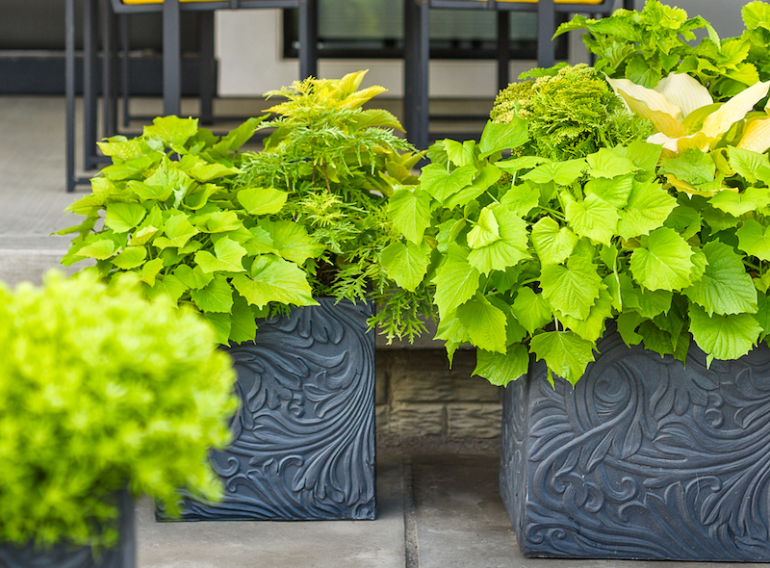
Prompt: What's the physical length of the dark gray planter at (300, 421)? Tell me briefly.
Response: close to 1.4 ft

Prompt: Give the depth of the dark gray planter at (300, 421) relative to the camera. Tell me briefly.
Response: It's 6.9 ft away.

